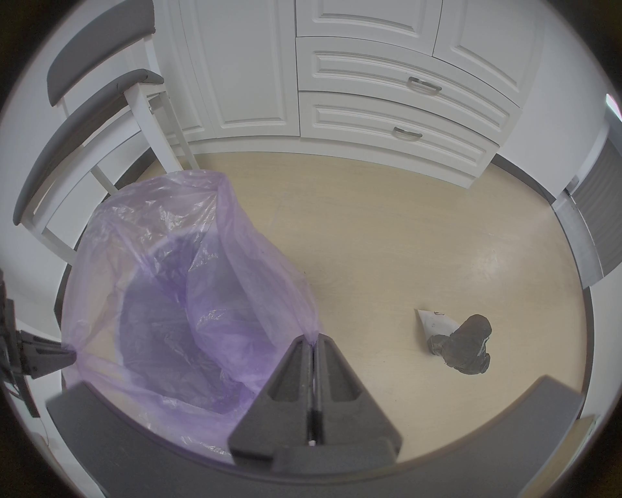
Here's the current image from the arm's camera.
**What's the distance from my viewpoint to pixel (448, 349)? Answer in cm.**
about 22.5 centimetres

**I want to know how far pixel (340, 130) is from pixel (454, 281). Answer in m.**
about 0.630 metres

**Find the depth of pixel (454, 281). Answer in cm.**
about 38.5 centimetres

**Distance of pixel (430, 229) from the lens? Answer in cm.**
about 47.1 centimetres

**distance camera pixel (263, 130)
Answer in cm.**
about 58.2 centimetres

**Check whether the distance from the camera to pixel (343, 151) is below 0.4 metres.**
no

